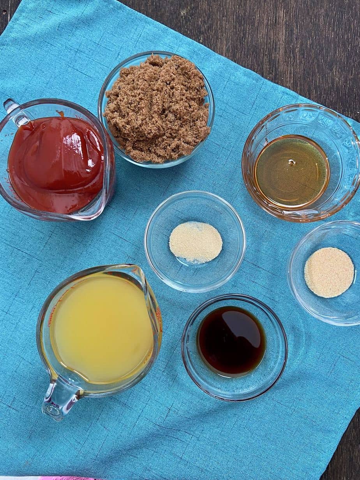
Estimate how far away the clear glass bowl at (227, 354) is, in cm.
39.2
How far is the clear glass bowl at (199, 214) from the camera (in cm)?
40.0
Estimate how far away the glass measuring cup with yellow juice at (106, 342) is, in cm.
34.9
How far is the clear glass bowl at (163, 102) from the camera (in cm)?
36.9
